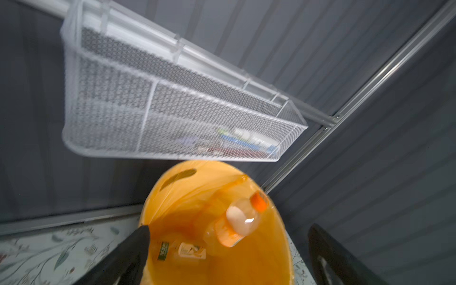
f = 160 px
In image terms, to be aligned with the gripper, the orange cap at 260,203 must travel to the left.
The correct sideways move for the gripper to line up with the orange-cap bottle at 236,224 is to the right.
